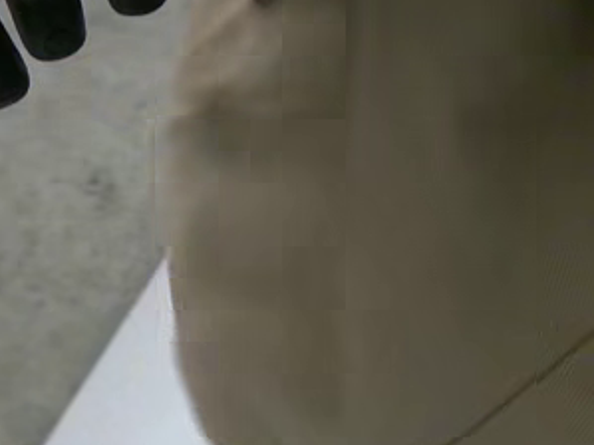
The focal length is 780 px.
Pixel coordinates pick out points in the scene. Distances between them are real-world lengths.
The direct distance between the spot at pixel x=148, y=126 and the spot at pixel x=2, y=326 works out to 20.4 centimetres.
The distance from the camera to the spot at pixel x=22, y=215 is 55.2 centimetres.
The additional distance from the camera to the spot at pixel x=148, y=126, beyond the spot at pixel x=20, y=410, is 12.4 centimetres.
